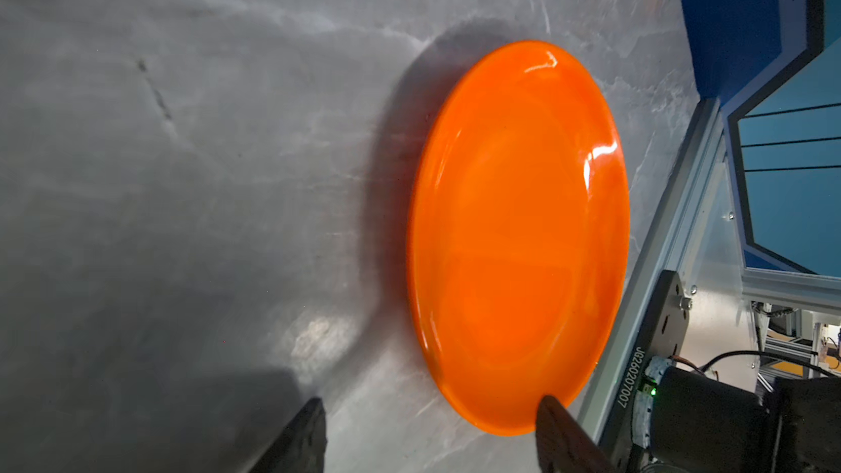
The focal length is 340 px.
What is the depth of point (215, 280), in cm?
8.5
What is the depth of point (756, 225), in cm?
45.3
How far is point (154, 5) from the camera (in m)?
0.075
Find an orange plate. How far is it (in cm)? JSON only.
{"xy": [518, 223], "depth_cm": 15.4}
